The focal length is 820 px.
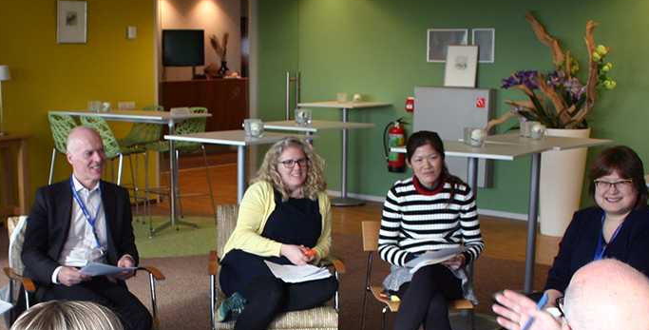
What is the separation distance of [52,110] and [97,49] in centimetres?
81

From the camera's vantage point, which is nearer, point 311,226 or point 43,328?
point 43,328

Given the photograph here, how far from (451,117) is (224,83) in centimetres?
455

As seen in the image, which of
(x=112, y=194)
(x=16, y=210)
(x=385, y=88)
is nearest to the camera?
(x=112, y=194)

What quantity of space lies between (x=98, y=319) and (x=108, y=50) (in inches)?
274

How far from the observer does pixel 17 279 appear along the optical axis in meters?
3.46

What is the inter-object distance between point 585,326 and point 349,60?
7.47m

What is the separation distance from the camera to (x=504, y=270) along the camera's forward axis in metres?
6.09

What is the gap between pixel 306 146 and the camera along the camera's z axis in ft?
13.2

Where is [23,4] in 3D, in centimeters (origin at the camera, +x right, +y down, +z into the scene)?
(-277, -148, 729)

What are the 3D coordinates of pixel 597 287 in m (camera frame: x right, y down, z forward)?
(0.53, 0.24, 1.69)

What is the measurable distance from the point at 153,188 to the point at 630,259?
565 cm

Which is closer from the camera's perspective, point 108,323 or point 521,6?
point 108,323

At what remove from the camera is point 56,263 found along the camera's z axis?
3.54 m

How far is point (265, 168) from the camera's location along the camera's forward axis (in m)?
4.00

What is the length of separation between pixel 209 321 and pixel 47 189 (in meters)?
1.48

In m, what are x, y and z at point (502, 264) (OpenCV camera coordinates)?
(1.28, 0.73, 6.26)

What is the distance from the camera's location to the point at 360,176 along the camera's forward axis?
29.5 feet

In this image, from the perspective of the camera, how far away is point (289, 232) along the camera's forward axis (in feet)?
12.9

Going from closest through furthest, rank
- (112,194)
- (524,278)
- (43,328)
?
(43,328), (112,194), (524,278)

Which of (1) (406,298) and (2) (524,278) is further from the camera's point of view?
(2) (524,278)

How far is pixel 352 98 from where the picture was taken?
29.4 ft

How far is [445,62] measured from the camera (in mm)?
8399
